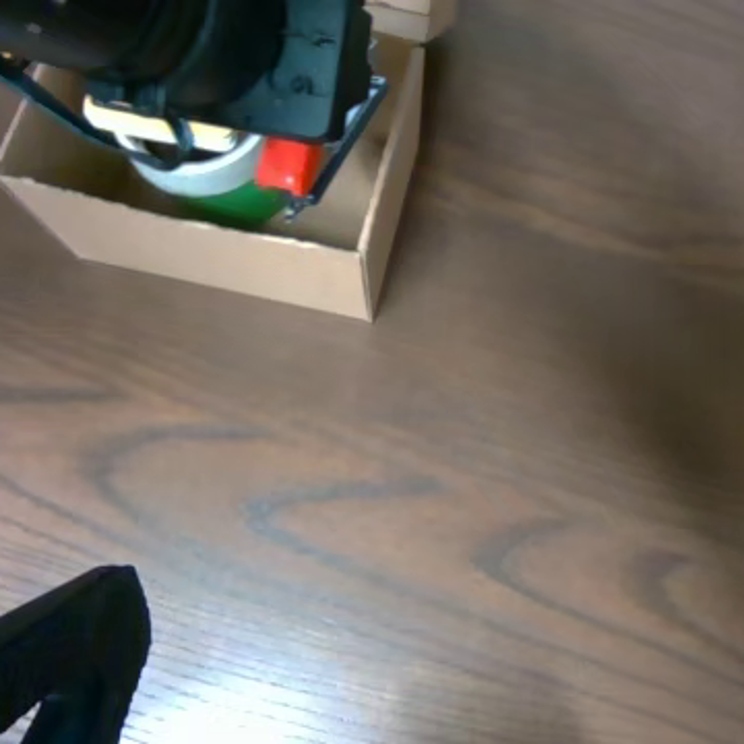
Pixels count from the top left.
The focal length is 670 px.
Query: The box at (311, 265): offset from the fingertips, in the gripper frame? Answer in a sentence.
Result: It's 8.1 centimeters left, 2.5 centimeters down and 26.7 centimeters forward in the gripper's frame.
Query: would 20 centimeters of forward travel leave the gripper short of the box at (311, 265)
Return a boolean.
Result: true
